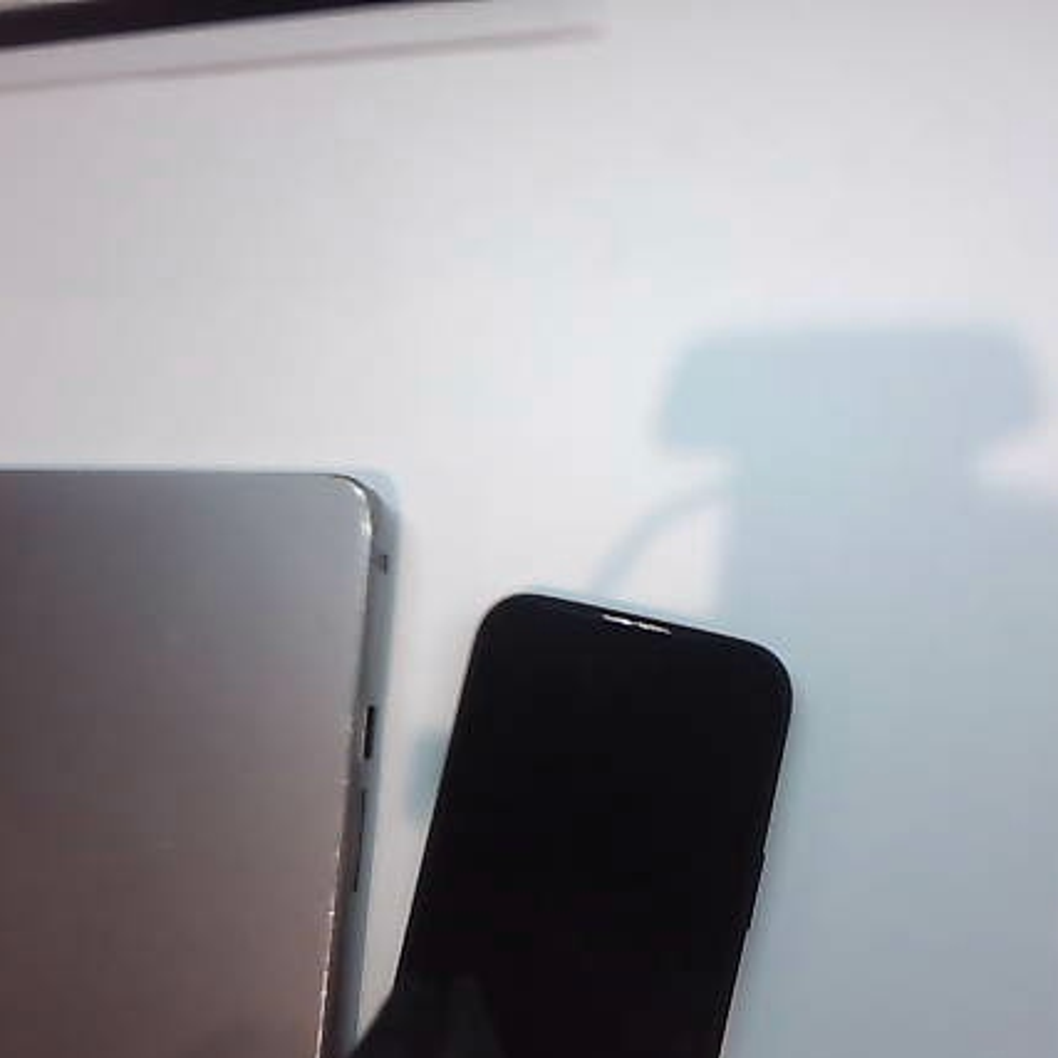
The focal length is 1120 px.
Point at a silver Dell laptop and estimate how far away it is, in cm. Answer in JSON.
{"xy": [63, 707], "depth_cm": 30.0}
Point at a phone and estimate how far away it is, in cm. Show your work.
Pixel: (613, 766)
Edges: (424, 862), (741, 934)
Size in the image = √((741 − 424)² + (934 − 862)²) = 325 px
Actual size ≈ 7.8 cm
Distance = focal length × actual size / size in the image = 1120 × 7.8 / 325 = 26.9 cm
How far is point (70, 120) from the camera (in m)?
0.339
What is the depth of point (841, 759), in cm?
26.1
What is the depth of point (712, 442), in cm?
27.6
